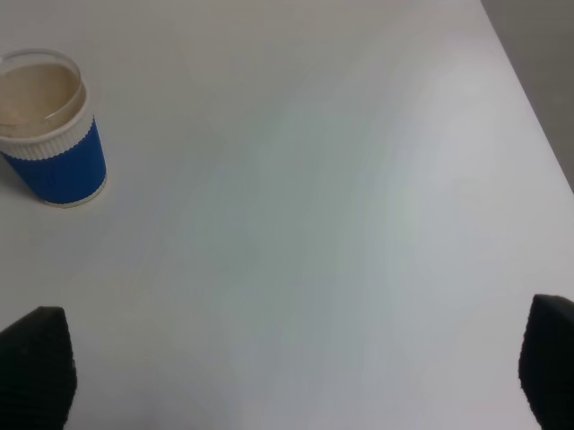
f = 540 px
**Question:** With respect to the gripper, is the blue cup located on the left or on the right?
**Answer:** Left, judging by the image.

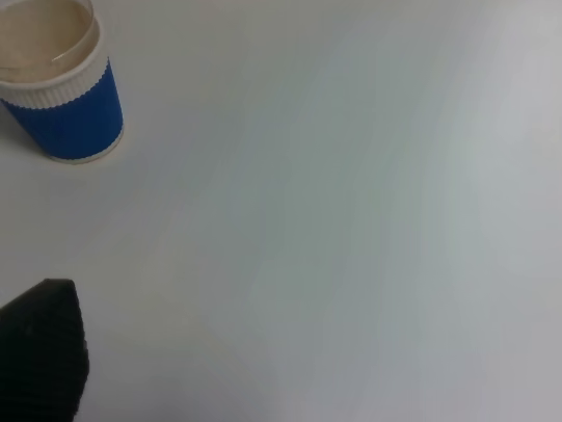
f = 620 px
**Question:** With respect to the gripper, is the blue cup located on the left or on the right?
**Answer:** Left, judging by the image.

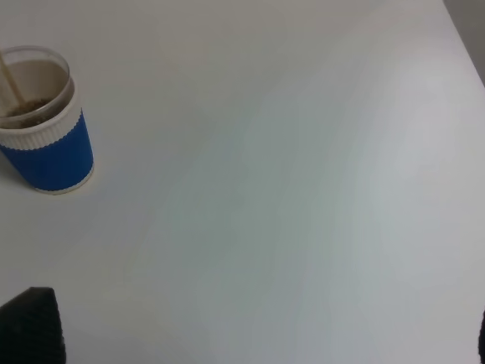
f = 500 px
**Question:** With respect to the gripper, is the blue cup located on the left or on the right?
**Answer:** Left, judging by the image.

